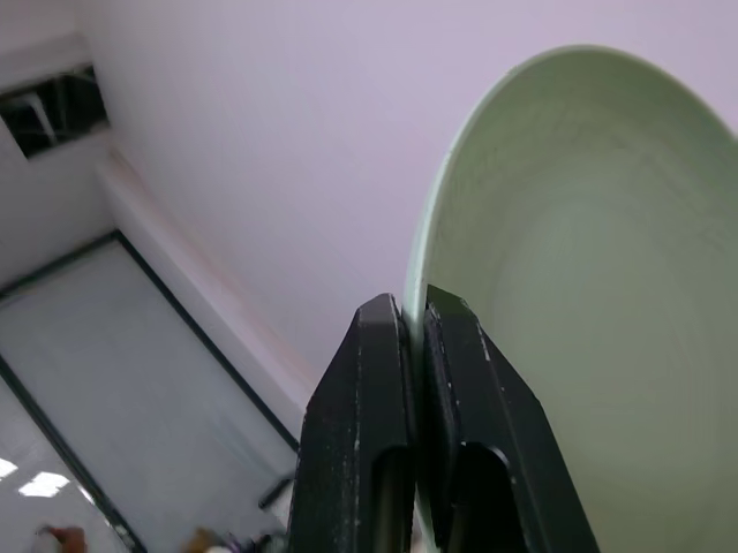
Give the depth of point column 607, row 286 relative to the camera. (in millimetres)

149

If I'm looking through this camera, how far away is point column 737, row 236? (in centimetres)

16.1

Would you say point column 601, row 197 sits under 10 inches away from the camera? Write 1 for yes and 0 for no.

1

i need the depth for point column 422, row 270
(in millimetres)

84

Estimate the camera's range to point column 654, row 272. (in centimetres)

15.8

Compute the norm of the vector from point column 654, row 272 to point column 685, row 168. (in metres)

0.038

